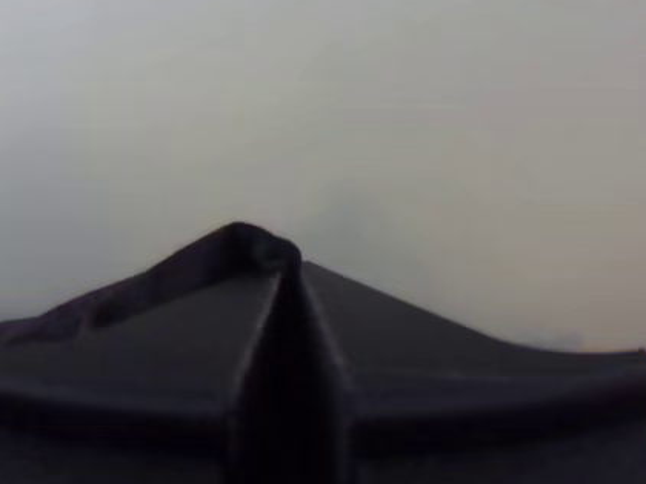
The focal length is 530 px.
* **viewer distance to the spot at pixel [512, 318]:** 686 mm
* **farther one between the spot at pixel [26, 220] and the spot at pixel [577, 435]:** The spot at pixel [26, 220]
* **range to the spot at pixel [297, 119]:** 546 mm
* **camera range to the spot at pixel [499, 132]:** 554 mm
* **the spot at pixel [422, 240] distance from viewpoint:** 621 mm
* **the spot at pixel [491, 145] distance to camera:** 560 mm
